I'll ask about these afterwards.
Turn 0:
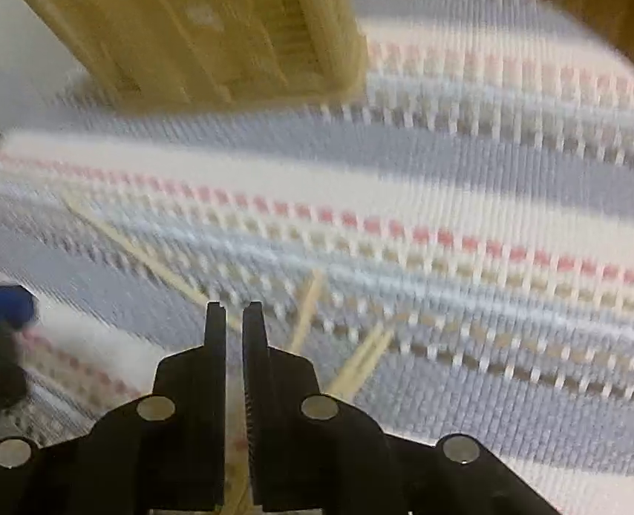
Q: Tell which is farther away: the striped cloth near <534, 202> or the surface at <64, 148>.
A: Seen from the camera, of the striped cloth near <534, 202> and the surface at <64, 148> the further one is the surface at <64, 148>.
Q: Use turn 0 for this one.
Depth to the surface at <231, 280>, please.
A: From the lens, the surface at <231, 280> is about 25 centimeters away.
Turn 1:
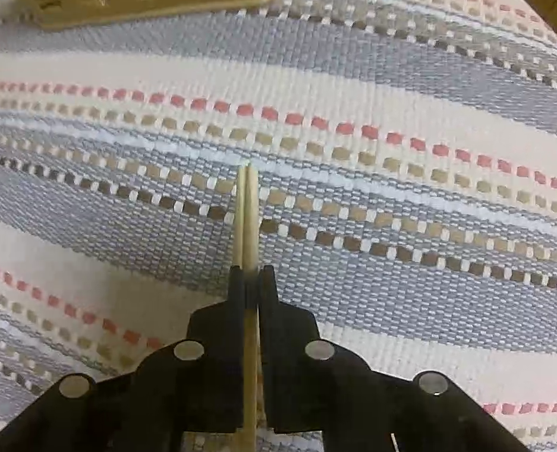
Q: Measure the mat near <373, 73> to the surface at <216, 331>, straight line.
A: The vector from the mat near <373, 73> to the surface at <216, 331> has a length of 16 centimeters.
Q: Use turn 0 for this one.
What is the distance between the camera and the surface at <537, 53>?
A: The camera is separated from the surface at <537, 53> by 26 centimeters.
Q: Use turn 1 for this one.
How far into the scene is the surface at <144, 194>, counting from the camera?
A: The distance from the camera to the surface at <144, 194> is 18 centimeters.
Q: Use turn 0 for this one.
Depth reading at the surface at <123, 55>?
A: The surface at <123, 55> is at a depth of 25 centimeters.
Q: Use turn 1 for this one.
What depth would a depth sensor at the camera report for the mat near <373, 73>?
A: The photo places the mat near <373, 73> at a depth of 19 centimeters.
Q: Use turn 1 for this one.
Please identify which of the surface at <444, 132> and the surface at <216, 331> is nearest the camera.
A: Between the surface at <444, 132> and the surface at <216, 331>, the one closer to the camera is the surface at <216, 331>.
